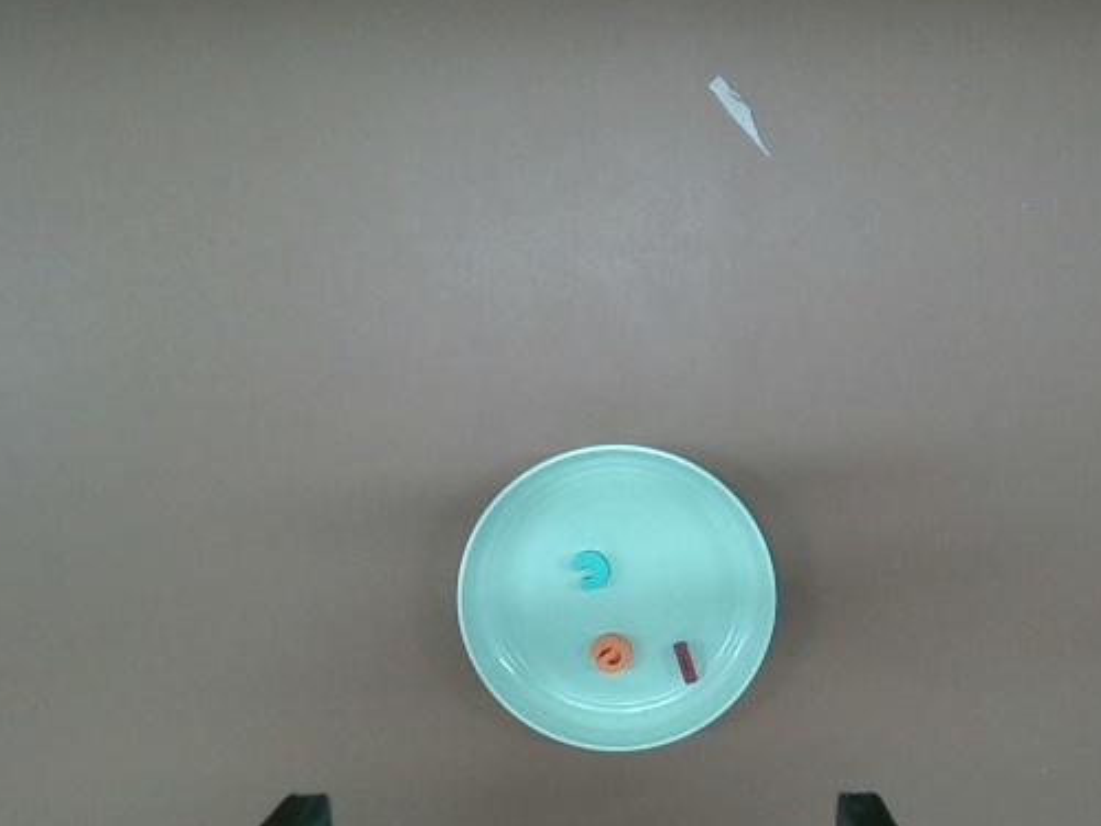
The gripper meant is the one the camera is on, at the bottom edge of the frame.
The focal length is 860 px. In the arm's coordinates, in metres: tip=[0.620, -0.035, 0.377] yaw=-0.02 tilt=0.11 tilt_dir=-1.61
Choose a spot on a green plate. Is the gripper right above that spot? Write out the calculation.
Green plate: pixel (637, 512)
Spot straight below the gripper: (625, 471)
Gap right in the image ≈ 0.007 m
Gap up in the image ≈ -0.026 m
Image right, in the arm's axes = (cos(yaw), sin(yaw)) = (cos(-0.02), sin(-0.02)) = (1.000, -0.020)
Image up, in the arm's axes = (-sin(yaw), cos(yaw)) = (0.020, 1.000)
Move = gap right × image right + gap up × image up = 0.007 × (1.000, -0.020) + (-0.026) × (0.020, 1.000) = (0.006, -0.026) m
Target = tip + move = (0.620, -0.035) + (0.006, -0.026) = (0.626, -0.061) m
Length of the move = √(0.006² + (-0.026)²) = 0.027 m
Lined up (within 0.02 m)? 0.027 ≥ 0.02, so no
